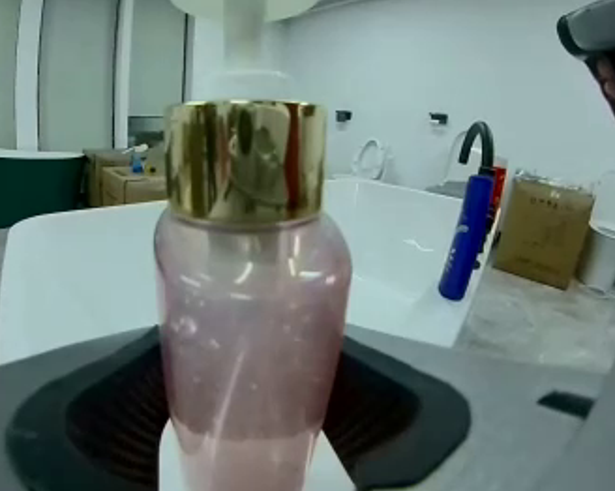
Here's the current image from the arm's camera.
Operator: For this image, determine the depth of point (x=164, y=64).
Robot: 262 cm.
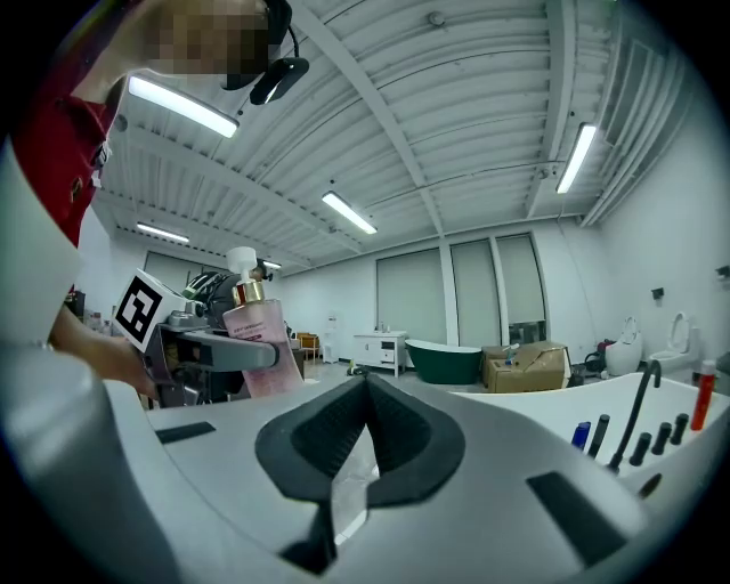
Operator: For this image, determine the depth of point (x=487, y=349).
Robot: 234 cm.
